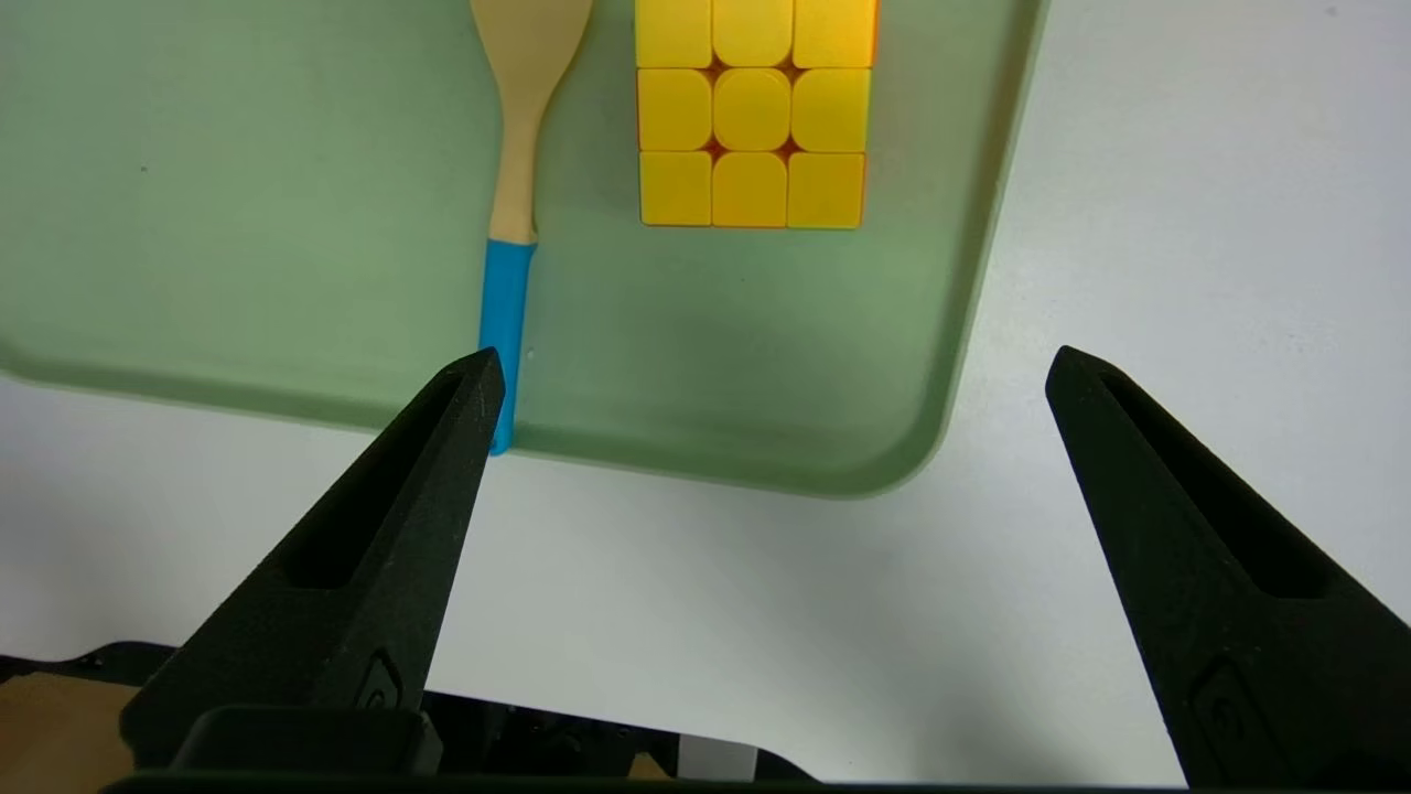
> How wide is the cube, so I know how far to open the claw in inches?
0.7 inches
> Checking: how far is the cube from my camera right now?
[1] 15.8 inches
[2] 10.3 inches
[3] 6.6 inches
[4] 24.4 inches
[3] 6.6 inches
